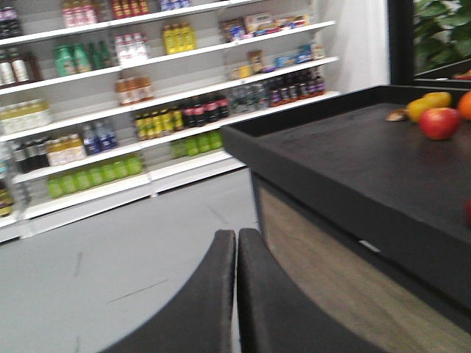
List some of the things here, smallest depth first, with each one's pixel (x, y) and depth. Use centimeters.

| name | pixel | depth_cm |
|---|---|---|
| red apple | [441, 123] | 95.2 |
| orange fruit | [464, 106] | 107.5 |
| yellow fruit | [414, 109] | 113.9 |
| yellow fruit | [440, 99] | 116.1 |
| white shelf | [43, 35] | 246.2 |
| green bottle | [65, 63] | 250.5 |
| green bottle | [82, 63] | 255.2 |
| white shelf | [115, 69] | 262.0 |
| white shelf | [40, 208] | 265.1 |
| white shelf | [112, 112] | 268.5 |
| yellow bottle | [168, 39] | 274.3 |
| green bottle | [95, 59] | 274.9 |
| yellow bottle | [177, 31] | 274.9 |
| yellow bottle | [188, 34] | 278.6 |

